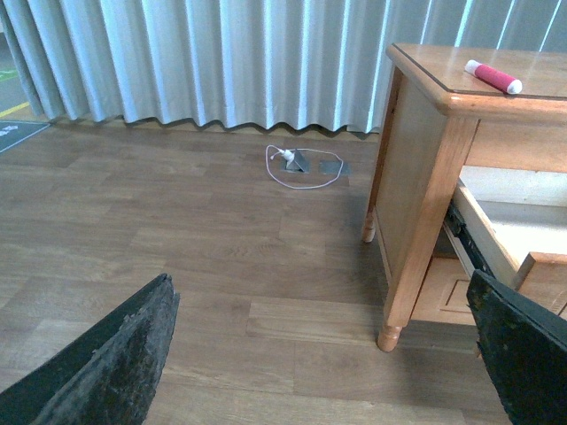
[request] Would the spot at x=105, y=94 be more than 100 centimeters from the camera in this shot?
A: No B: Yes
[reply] B
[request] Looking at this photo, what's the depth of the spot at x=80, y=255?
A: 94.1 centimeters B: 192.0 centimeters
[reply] A
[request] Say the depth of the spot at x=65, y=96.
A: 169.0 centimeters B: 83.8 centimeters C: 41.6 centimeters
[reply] A
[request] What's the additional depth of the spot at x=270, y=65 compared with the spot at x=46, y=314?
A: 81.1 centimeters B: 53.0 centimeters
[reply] A
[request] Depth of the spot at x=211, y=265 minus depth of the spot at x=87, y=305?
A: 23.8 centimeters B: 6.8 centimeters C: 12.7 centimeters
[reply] C
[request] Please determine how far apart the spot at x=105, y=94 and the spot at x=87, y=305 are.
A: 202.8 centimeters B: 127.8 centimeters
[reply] B
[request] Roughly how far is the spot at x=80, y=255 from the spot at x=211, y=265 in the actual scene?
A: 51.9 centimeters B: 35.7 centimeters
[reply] B
